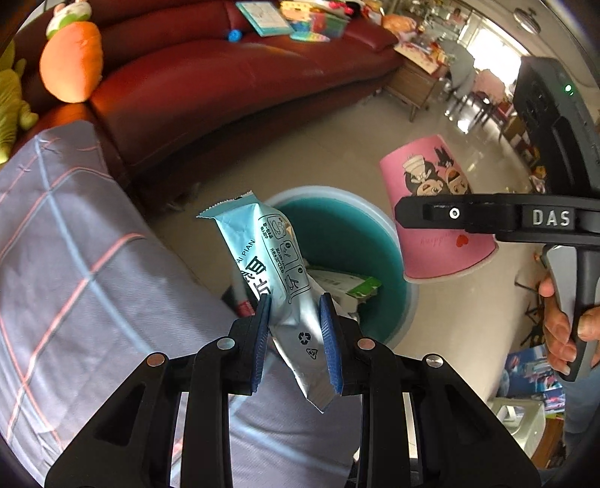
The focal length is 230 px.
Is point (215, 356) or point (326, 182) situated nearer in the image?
point (215, 356)

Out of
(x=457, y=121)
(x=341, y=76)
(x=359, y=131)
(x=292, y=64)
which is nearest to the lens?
(x=292, y=64)

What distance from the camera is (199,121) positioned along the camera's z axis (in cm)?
44.8

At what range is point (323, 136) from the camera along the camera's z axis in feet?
3.400

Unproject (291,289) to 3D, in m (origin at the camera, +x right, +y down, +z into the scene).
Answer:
(-0.001, 0.022, 0.111)

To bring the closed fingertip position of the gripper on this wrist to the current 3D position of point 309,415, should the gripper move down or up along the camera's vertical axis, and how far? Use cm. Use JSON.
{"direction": "down", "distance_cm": 8.8}

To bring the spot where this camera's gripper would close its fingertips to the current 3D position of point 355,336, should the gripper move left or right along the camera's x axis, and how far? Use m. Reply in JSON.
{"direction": "right", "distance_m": 0.024}

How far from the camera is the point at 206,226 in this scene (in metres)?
0.708

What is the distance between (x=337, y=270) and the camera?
0.398 metres

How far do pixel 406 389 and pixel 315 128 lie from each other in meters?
1.179

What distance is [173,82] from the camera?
0.407 meters

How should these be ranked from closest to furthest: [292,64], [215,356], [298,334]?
1. [215,356]
2. [298,334]
3. [292,64]

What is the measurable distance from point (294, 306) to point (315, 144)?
101.6 centimetres

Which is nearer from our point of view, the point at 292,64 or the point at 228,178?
the point at 292,64

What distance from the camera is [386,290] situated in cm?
31.9

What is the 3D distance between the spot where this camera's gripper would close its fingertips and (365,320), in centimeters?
24.8

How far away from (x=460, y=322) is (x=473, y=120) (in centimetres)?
278.6

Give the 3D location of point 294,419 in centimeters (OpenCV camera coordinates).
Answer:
(0.1, 12.2, 12.7)

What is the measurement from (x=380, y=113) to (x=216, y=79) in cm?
129.2

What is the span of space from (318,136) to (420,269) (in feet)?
3.441

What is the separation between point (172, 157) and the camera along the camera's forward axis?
476mm

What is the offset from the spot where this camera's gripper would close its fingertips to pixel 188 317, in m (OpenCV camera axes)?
(-0.075, 0.018, 0.017)

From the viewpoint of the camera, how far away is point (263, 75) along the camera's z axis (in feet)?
1.693

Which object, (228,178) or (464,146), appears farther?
(464,146)

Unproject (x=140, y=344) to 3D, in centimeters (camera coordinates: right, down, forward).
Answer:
(-11.0, 7.2, 12.8)

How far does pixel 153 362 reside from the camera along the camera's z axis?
6.0 centimetres

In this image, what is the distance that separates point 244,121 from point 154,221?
1.427 feet
